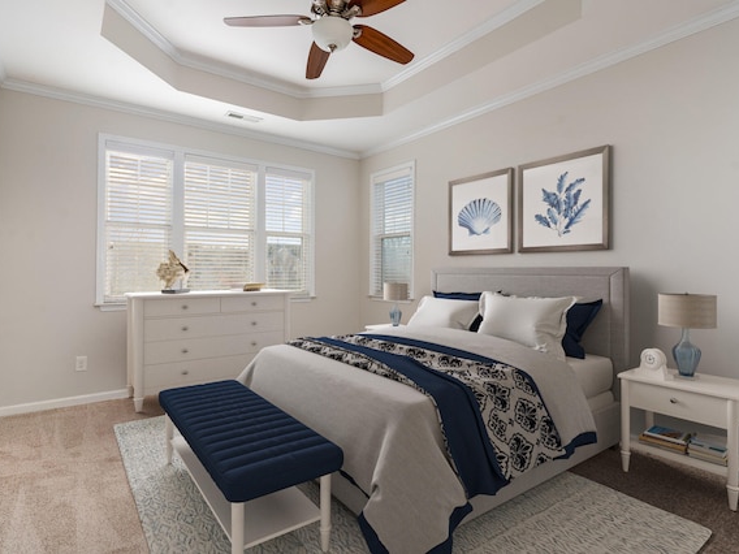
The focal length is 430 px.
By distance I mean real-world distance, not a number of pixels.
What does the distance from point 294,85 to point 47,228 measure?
2.60m

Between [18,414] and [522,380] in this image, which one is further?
[18,414]

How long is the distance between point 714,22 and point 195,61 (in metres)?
3.82

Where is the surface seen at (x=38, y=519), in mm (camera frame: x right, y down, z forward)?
(-1626, 1192, 2083)

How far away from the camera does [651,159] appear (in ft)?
9.68

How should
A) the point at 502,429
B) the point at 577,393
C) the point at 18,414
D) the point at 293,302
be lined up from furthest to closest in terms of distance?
1. the point at 293,302
2. the point at 18,414
3. the point at 577,393
4. the point at 502,429

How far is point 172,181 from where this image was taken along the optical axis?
435cm

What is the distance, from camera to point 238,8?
296 cm

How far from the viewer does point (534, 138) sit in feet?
12.0

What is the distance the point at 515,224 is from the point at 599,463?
2.00m

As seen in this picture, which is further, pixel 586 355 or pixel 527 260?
pixel 527 260

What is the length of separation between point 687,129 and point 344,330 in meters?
4.07

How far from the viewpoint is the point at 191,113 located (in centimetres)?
426

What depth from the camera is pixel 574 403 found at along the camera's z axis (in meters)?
2.47

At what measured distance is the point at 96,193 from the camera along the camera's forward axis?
12.8 ft

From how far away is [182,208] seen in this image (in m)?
4.40

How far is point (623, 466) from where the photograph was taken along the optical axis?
2.63 m

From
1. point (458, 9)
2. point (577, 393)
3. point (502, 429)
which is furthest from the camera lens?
point (458, 9)

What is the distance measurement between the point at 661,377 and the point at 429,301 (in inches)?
72.5

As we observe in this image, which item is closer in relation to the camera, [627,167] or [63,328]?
[627,167]

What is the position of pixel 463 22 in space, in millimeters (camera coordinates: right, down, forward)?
(696, -1877, 3141)

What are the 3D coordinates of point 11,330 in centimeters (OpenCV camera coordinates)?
(-300, 45, 355)

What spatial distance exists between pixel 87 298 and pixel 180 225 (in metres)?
1.08
